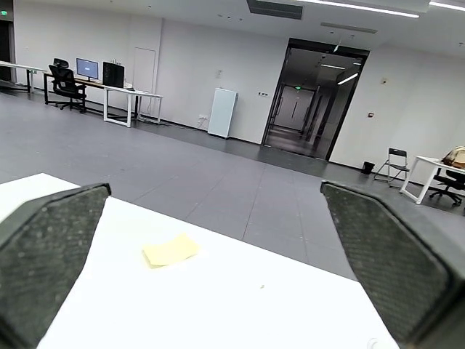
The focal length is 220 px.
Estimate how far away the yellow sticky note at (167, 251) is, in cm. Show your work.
Physical size ≈ 9.0 cm
Endpoints: (146, 258), (196, 242)
Apparent size = sqrt((196 - 146)^2 + (258 - 242)^2) = 52 px
Distance = focal length * physical size / apparent size = 220 * 9.0 / 52 = 38.1 cm
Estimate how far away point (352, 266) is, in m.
0.079
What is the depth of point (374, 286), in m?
0.067
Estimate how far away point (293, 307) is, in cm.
32.0
